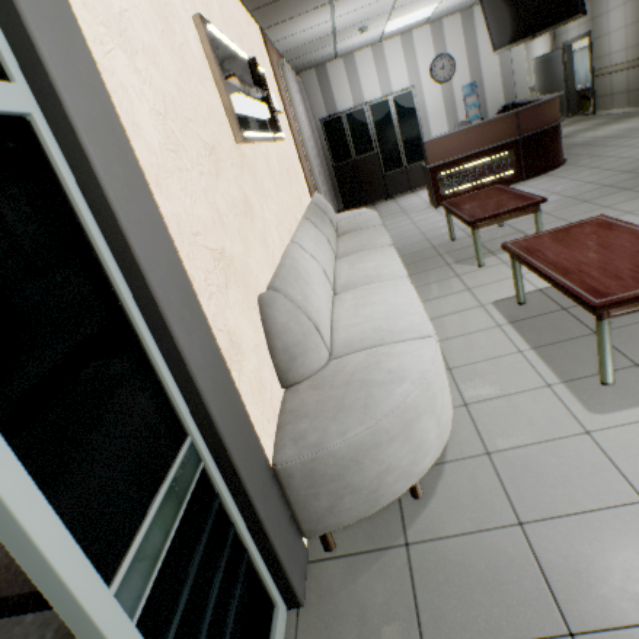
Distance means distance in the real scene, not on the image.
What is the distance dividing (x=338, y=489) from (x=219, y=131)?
7.10ft

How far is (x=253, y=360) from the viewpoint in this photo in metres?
2.28

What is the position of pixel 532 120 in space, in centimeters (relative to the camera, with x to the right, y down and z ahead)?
(366, -339, 842)

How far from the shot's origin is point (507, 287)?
4446 mm

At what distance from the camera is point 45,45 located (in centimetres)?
124

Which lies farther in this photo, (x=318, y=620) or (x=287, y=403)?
(x=287, y=403)

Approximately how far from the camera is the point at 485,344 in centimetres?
356

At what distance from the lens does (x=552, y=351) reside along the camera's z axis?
318cm

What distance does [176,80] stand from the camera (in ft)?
7.67

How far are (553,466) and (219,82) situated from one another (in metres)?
2.98

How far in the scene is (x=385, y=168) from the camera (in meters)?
11.4

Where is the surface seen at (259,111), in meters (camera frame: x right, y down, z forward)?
(-0.48, -1.65, 3.89)

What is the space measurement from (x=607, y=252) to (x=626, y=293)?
0.70m

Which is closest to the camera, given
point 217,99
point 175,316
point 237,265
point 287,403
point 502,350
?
point 175,316

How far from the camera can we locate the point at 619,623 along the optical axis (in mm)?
1489

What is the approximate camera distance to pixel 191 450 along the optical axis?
154 cm

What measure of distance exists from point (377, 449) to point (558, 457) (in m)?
0.97

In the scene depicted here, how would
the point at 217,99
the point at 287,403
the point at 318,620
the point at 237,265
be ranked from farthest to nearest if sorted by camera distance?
the point at 217,99, the point at 237,265, the point at 287,403, the point at 318,620

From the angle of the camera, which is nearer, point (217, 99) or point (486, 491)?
point (486, 491)

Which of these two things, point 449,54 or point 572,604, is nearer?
point 572,604

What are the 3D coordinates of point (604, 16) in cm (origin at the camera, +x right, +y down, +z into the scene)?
(745, -783, 1303)

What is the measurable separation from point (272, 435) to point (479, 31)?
1171 cm

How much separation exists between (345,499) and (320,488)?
134 mm
